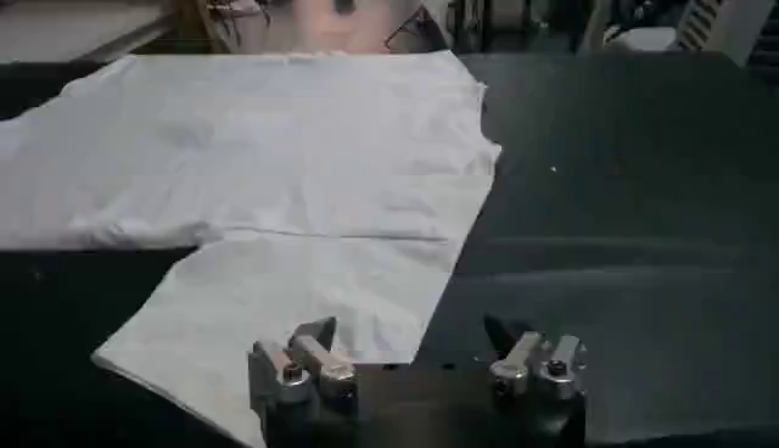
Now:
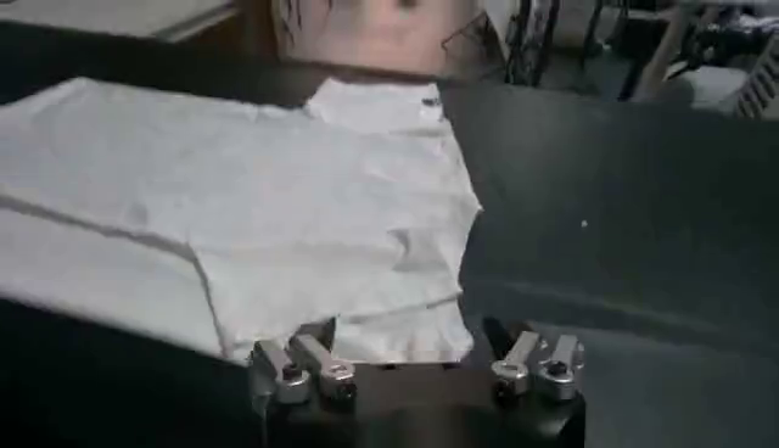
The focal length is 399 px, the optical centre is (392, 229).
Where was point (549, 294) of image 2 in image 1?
[530, 241]
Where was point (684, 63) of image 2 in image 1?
[618, 27]
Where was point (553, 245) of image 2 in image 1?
[525, 195]
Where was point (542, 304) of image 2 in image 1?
[525, 253]
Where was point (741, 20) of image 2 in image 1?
out of view
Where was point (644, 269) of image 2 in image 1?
[621, 202]
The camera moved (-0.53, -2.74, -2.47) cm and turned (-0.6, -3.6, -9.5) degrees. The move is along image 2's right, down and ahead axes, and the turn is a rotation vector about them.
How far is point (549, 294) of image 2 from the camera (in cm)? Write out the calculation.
Match in image 1: (530, 241)
Lens distortion: small
With the camera's turn undone = (530, 241) rotated by (0.6, 3.6, 9.5) degrees = (555, 262)
Disparity in y = 262 − 294 = -32 px
Pixels from centre = 262 − 229 = 33 px
Depth = (focal length × move down − pixels from centre × move ahead) / disparity = (399 × (-2.74) − 33 × (-2.47)) / (-32) = (-1093.26 − (-81.51)) / (-32) = -1011.75 / (-32) = 31.6 cm
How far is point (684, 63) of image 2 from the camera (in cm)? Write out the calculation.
Match in image 1: (618, 27)
Lens distortion: small
With the camera's turn undone = (618, 27) rotated by (0.6, 3.6, 9.5) degrees = (686, 57)
Disparity in y = 57 − 63 = -6 px, too small to triangulate
Depth by eye ≈ 169.3 cm
